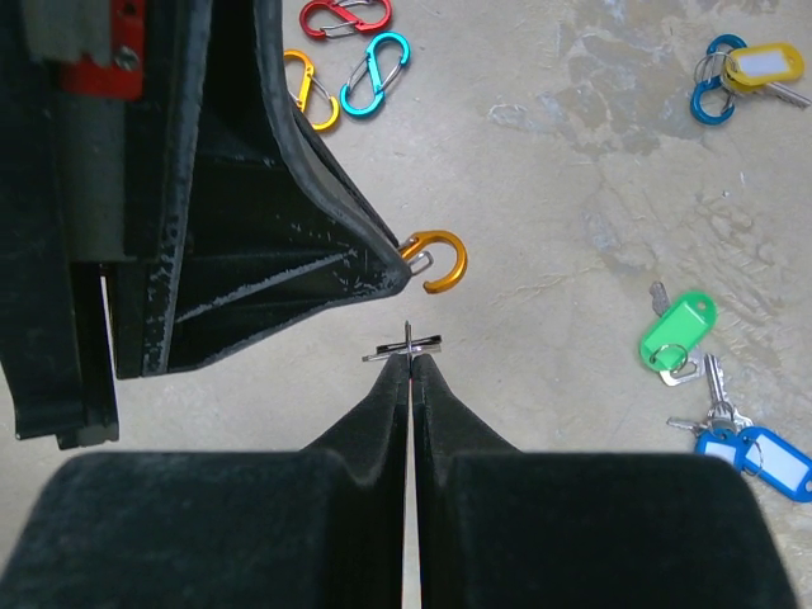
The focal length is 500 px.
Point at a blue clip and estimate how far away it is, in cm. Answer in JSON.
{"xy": [371, 64], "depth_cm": 26.9}
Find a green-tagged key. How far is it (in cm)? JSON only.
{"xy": [666, 345], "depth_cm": 24.7}
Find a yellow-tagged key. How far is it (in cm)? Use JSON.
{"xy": [777, 62], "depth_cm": 26.0}
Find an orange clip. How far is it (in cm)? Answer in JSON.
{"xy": [419, 241], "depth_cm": 16.8}
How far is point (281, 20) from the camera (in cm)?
6.6
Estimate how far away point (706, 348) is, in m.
0.255
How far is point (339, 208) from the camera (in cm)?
10.8
